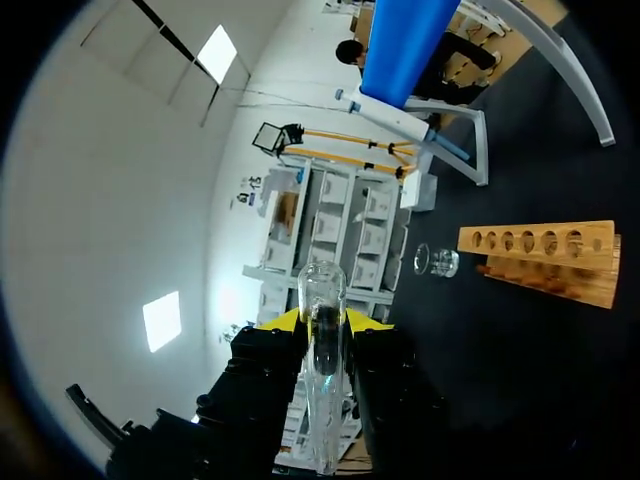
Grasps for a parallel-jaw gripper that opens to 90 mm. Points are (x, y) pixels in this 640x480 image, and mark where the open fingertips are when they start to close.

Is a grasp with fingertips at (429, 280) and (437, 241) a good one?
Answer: Yes

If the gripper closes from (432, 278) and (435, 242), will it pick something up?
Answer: Yes

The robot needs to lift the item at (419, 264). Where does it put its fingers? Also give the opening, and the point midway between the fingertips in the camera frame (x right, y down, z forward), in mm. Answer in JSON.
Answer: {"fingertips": [[429, 280], [436, 241]], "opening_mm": 83, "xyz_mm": [227, 57, 396]}

